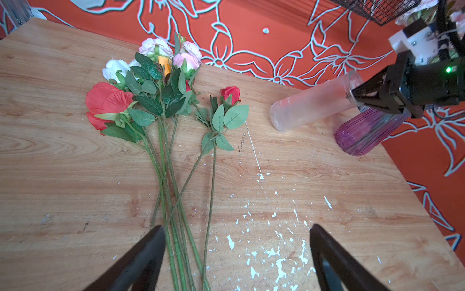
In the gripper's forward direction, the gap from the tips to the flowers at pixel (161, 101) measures 291 millimetres.
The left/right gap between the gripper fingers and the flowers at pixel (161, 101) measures 158 millimetres left.
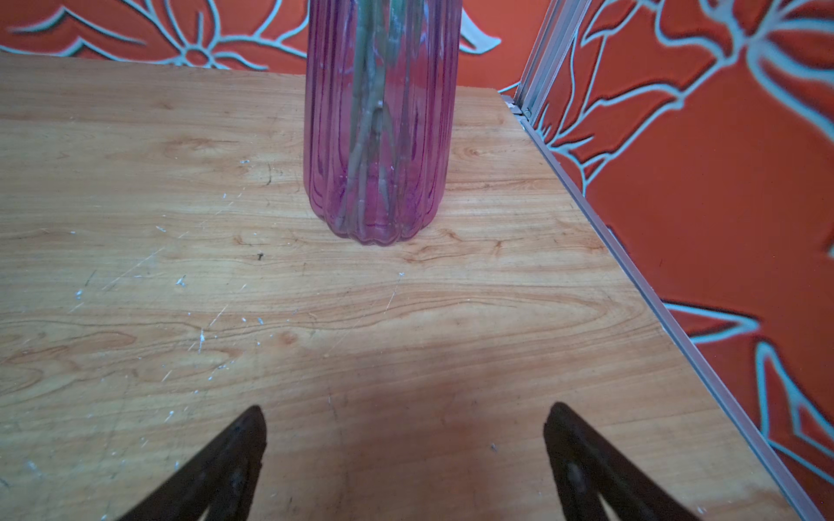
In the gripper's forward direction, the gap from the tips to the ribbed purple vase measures 112 millimetres.
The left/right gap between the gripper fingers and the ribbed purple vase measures 14 millimetres left.
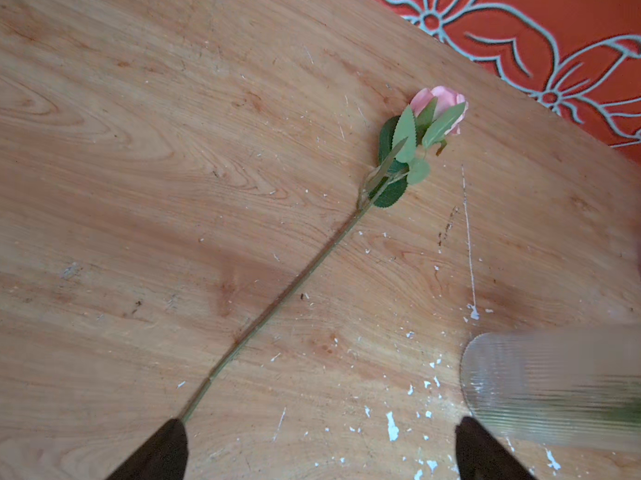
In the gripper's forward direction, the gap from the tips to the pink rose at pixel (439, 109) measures 302 millimetres.
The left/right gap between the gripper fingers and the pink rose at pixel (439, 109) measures 134 millimetres right.
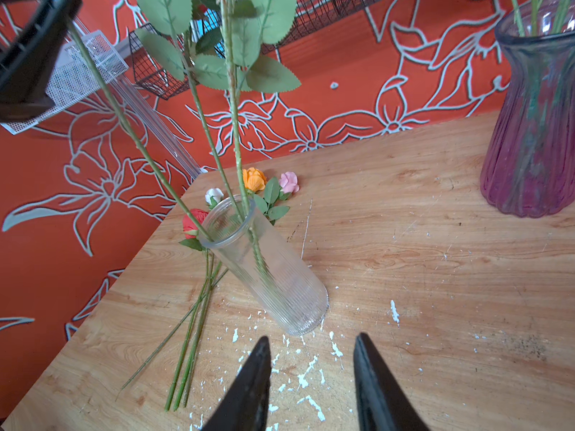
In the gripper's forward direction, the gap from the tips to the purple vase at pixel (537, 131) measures 204 millimetres.
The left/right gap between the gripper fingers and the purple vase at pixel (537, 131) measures 246 millimetres right.
